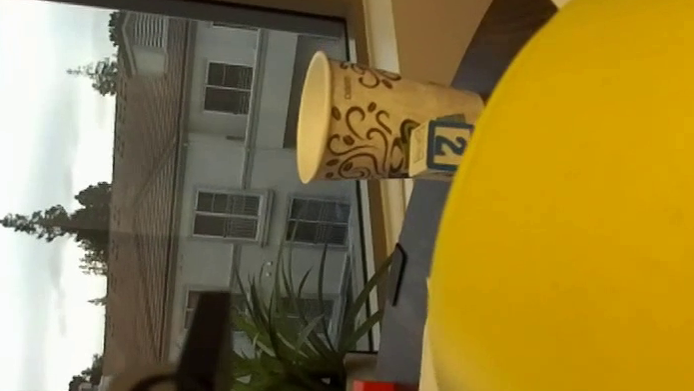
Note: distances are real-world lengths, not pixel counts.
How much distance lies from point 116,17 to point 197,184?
0.395 m

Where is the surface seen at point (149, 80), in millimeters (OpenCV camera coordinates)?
(-418, -242, 1535)

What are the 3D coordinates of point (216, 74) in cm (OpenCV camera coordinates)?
(-28.5, -26.1, 158.8)

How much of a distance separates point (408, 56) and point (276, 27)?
366 millimetres

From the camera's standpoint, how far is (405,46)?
4.743ft

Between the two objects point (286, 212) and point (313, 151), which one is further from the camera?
point (286, 212)

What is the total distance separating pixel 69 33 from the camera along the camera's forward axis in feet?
4.911

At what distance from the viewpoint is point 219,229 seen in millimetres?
1494

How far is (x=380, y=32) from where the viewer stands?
1518 millimetres

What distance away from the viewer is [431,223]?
1.907ft

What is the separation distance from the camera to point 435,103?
49.3 centimetres

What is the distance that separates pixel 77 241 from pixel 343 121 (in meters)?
1.059

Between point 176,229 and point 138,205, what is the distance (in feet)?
0.294

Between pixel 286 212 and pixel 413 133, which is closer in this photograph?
pixel 413 133

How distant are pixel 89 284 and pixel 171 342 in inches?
7.51

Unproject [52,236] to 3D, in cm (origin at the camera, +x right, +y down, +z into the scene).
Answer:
(-56.4, 7.8, 136.1)

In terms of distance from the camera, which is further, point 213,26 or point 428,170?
point 213,26

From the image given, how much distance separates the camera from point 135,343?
4.418ft

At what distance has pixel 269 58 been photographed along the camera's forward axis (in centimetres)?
163.2

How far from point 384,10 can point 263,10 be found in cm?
28.3

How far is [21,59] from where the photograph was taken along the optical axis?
1448mm
